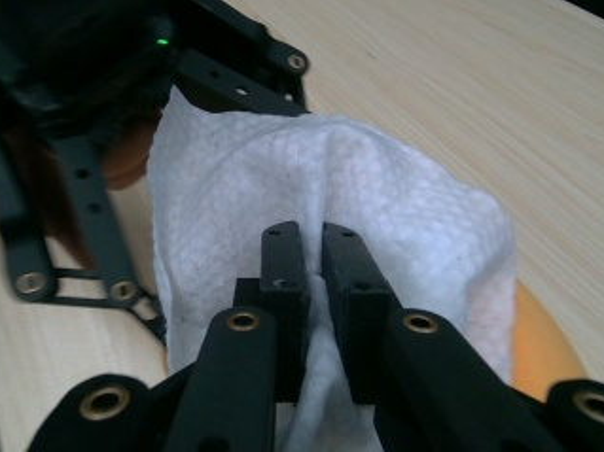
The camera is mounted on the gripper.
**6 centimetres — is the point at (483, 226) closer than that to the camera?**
No

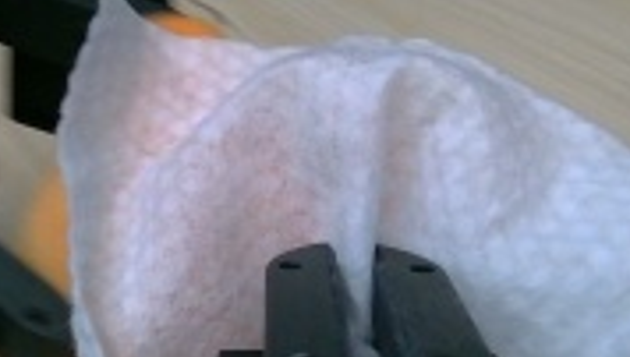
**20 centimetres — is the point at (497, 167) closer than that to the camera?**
Yes

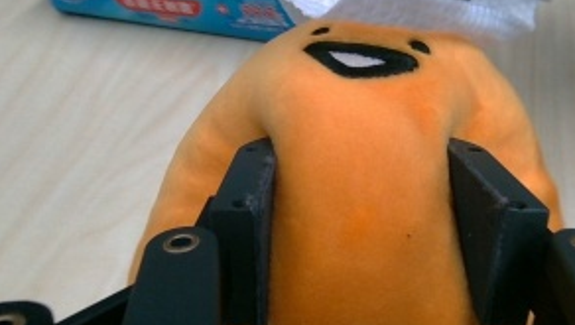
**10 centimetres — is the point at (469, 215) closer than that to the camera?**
Yes

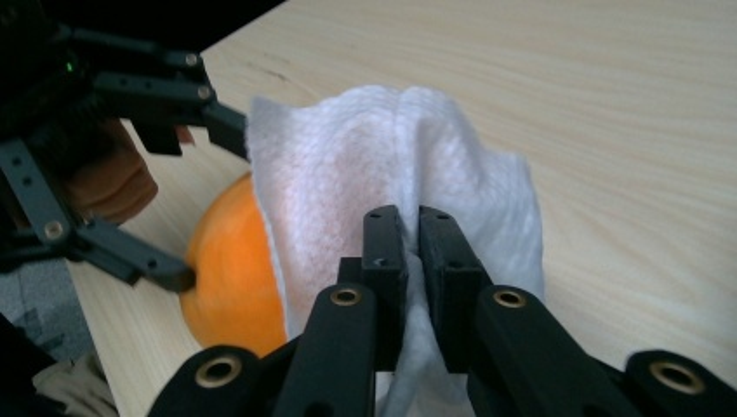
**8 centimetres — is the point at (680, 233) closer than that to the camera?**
No

